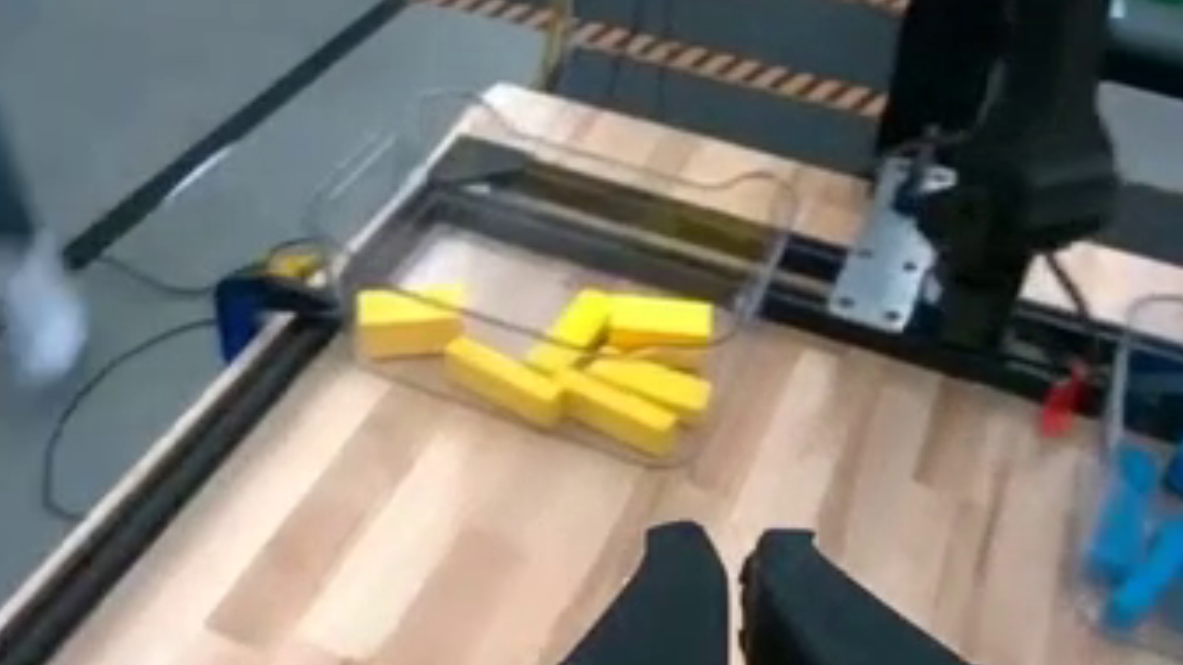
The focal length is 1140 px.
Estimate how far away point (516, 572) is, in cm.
59.5
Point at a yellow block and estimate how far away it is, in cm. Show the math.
Position in the image: (407, 320)
Edges: (354, 326), (458, 318)
Size in the image = sqrt((458 - 354)^2 + (326 - 318)^2) = 104 px
Physical size ≈ 6.3 cm
Distance from the camera = focal length * physical size / size in the image = 1140 * 6.3 / 104 = 69.1 cm
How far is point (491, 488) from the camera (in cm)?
63.4
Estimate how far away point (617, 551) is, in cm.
60.8
